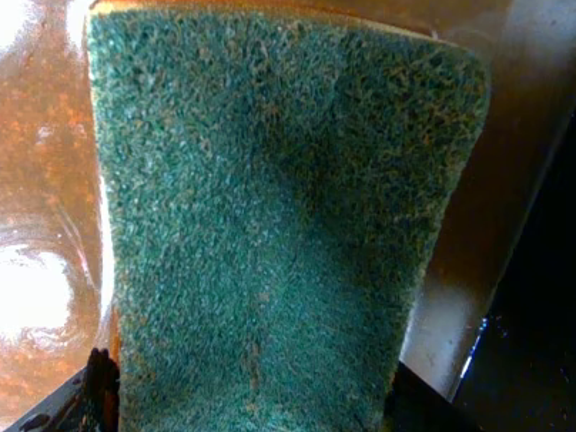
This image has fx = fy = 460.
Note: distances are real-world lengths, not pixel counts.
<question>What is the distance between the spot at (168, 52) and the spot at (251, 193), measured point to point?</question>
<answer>2.3cm</answer>
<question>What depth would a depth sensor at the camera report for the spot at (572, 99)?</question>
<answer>10.3cm</answer>
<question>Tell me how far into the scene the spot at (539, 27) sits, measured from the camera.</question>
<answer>9.6cm</answer>
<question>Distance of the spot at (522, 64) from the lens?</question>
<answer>9.8cm</answer>
